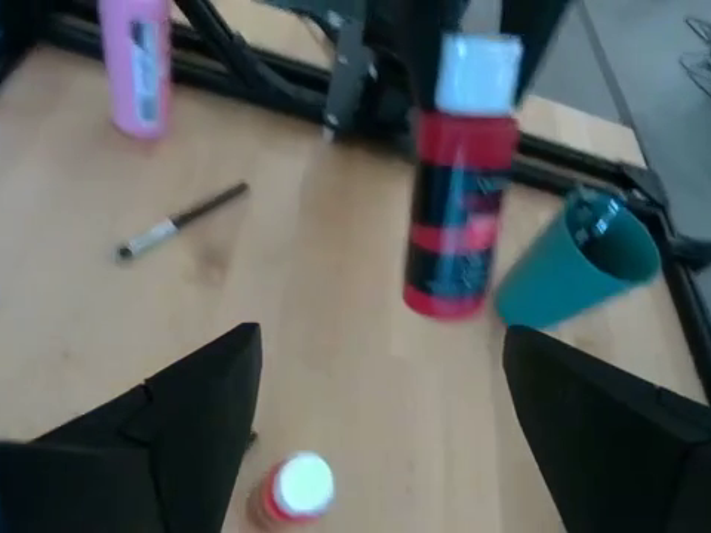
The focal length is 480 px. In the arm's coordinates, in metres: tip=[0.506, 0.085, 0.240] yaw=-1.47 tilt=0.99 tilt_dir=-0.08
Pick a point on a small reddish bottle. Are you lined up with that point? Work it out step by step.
Small reddish bottle: pixel (288, 492)
Going straight down, the gripper lands at: (279, 478)
Error right in the picture ≈ 0.005 m
Error up in the picture ≈ -0.007 m
Picture right, in the arm's axes = (cos(yaw), sin(yaw)) = (cos(-1.47), sin(-1.47)) = (0.101, -0.995)
Picture up, in the arm's axes = (-sin(yaw), cos(yaw)) = (0.995, 0.101)
Move = error right * picture right + error up * picture up = 0.005 * (0.101, -0.995) + (-0.007) * (0.995, 0.101) = (-0.006, -0.006) m
New position = tip + move = (0.506, 0.085) + (-0.006, -0.006) = (0.500, 0.079) m
Distance to move = sqrt((-0.006)^2 + (-0.006)^2) = 0.008 m
Lined up (within 0.02 m)? 0.008 < 0.02, so yes
